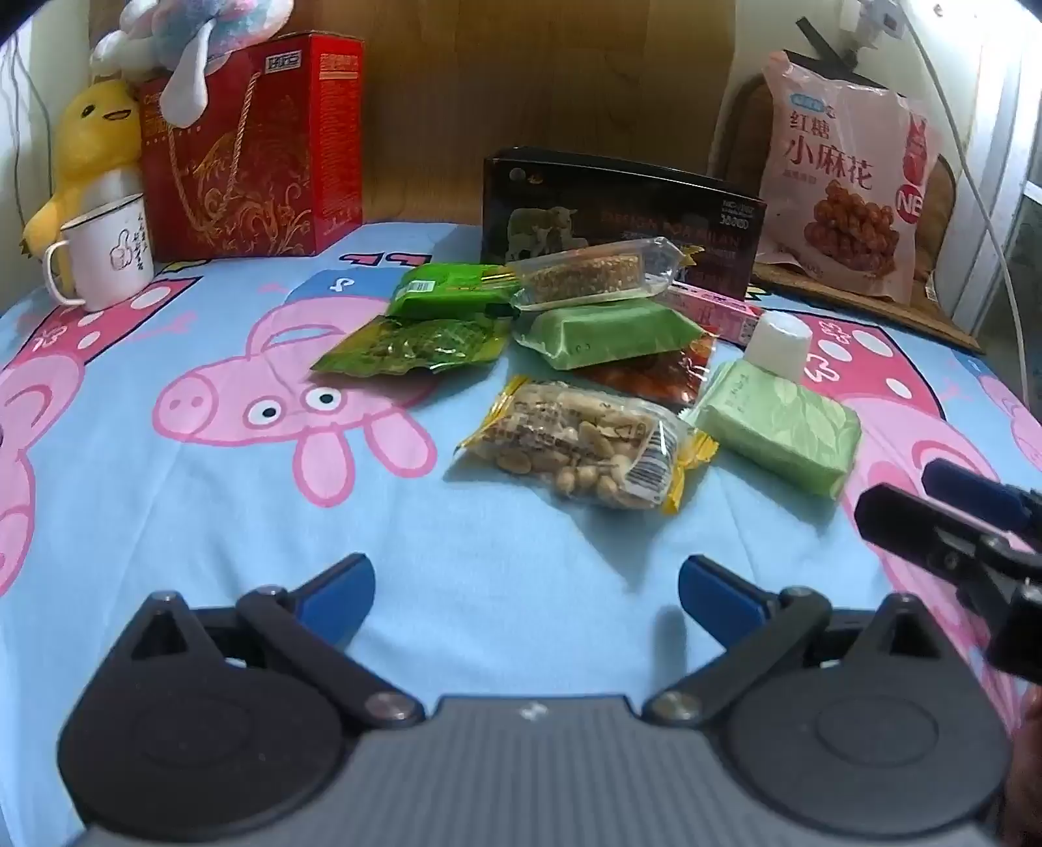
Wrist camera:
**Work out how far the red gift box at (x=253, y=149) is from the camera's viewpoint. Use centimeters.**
It's roughly 29.4 cm from the lens.

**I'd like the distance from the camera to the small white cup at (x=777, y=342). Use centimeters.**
I'd estimate 21.5 cm.

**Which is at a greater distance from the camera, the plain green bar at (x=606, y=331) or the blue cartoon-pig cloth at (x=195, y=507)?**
The plain green bar.

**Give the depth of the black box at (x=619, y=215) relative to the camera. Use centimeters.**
It's roughly 29.4 cm from the lens.

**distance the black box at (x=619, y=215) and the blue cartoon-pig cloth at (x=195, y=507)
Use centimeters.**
Straight line: 29.4 cm.

